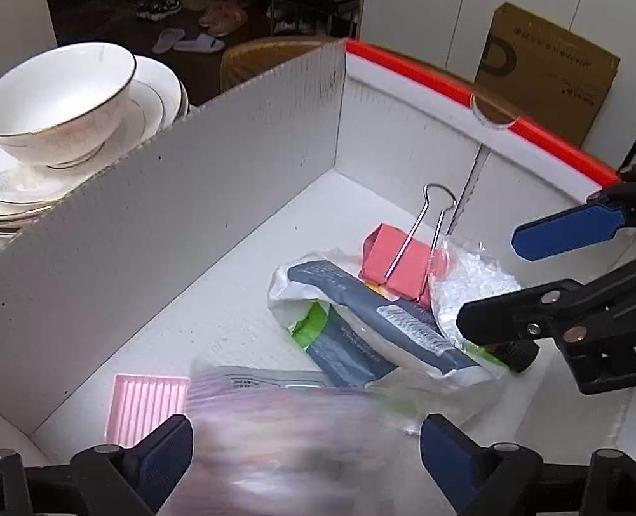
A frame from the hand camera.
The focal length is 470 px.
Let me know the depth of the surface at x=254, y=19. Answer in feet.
roughly 7 ft
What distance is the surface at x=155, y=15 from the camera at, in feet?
roughly 7 ft
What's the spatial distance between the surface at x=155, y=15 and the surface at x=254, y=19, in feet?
roughly 2 ft
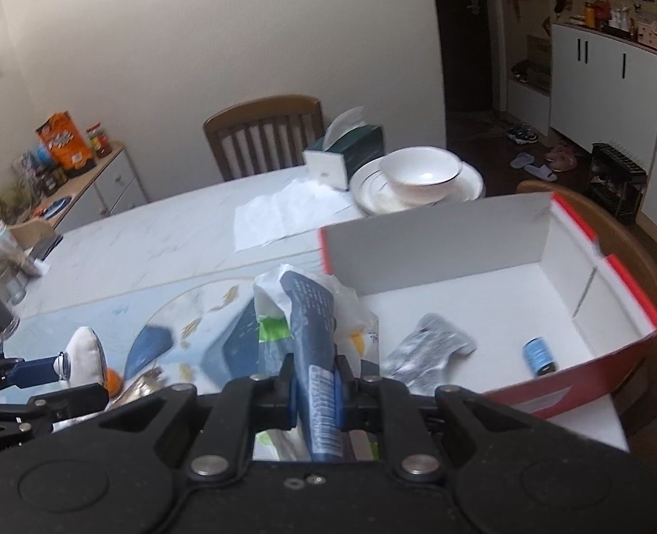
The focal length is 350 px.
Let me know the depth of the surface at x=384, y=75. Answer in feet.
roughly 4 ft
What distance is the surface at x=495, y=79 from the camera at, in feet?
roughly 9 ft
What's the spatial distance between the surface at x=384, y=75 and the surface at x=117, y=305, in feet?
roughly 4 ft
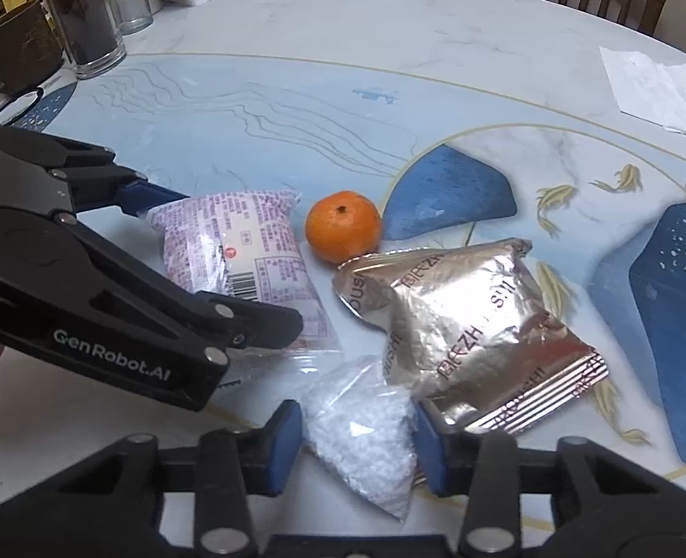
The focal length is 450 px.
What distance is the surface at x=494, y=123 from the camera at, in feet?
roughly 1 ft
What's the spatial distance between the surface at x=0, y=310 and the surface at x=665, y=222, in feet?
roughly 1 ft
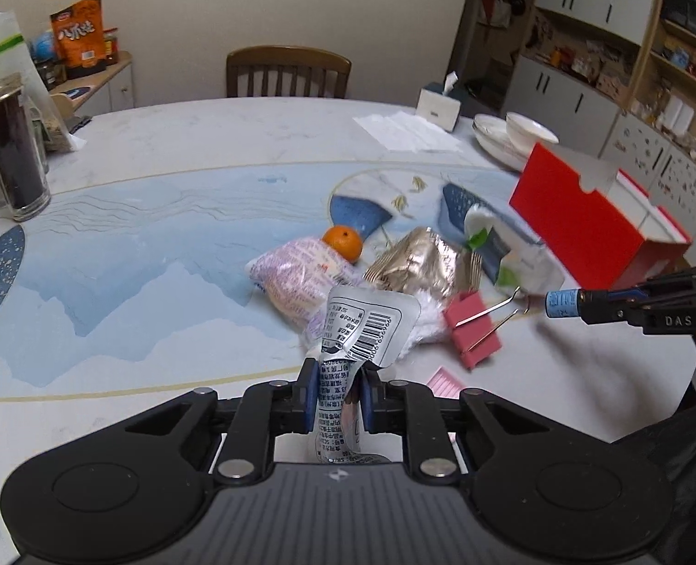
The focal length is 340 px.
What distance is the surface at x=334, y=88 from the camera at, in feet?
roughly 4 ft
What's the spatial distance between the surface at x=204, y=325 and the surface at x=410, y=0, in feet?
roughly 5 ft
